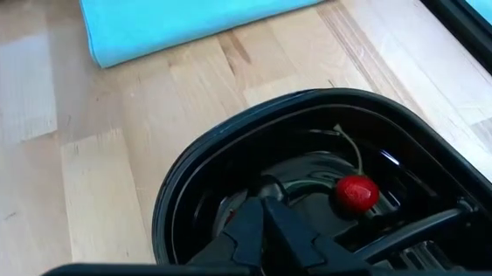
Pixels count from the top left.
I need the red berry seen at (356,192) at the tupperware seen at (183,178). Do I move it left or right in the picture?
left

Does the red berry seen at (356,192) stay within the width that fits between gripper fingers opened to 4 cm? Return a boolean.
true

